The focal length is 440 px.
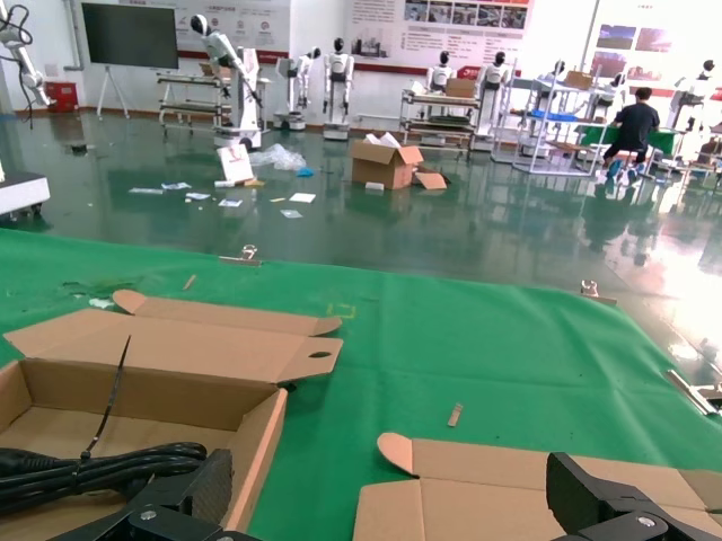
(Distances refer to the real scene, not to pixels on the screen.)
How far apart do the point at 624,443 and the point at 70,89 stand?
7.158m

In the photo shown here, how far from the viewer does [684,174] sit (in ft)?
16.692

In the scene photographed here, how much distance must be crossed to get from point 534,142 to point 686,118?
163.5 cm

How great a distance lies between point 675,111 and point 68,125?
285.14 inches

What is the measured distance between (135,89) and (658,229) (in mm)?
6332

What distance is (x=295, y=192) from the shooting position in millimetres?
3907

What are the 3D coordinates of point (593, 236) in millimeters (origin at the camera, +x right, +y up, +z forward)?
(1898, 308, 3620)

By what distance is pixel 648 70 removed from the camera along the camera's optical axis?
5.120 meters

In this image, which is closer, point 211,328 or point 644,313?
point 211,328

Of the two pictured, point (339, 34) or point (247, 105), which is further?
point (339, 34)

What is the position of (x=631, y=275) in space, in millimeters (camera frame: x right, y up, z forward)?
(1811, -15, 2966)

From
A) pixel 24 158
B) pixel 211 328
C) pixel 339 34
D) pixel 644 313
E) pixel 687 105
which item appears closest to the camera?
pixel 211 328

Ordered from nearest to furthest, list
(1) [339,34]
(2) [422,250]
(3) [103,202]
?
(2) [422,250] < (3) [103,202] < (1) [339,34]

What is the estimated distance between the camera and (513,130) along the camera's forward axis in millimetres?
5398

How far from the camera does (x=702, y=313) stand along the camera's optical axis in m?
2.521

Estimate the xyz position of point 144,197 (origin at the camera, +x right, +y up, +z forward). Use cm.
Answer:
(-173.7, 60.2, 349.5)

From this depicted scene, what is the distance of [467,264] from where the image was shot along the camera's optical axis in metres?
2.916

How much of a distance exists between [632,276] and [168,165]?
4132 millimetres

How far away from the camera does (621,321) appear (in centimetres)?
64.2

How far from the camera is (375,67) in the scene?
18.689 ft

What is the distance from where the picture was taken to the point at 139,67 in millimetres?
5744

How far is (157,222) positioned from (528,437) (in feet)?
10.226
